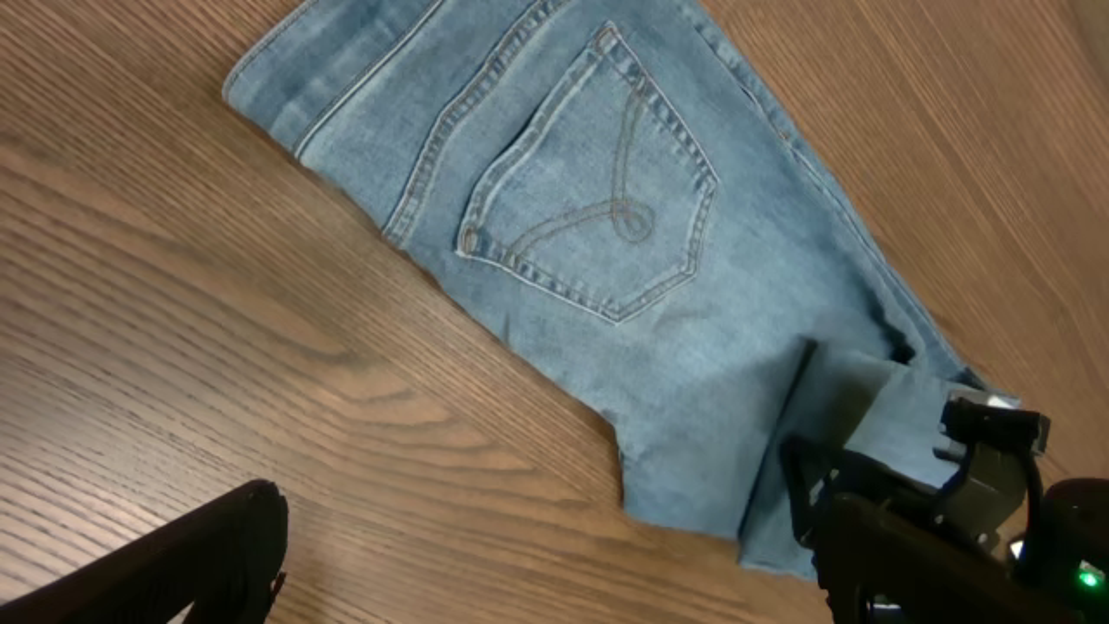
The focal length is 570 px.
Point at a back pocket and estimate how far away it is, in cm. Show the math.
Location: (591, 200)
Edges: (525, 130), (697, 268)
Size in pixels = sqrt((697 - 525)^2 + (268 - 130)^2) = 221 px
Real size ≈ 13.6 cm
Distance from the camera = focal length * real size / size in pixels = 570 * 13.6 / 221 = 35.1 cm
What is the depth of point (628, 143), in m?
0.326
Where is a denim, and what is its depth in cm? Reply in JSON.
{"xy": [564, 148], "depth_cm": 31.6}
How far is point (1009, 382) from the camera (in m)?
0.508
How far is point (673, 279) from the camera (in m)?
0.353
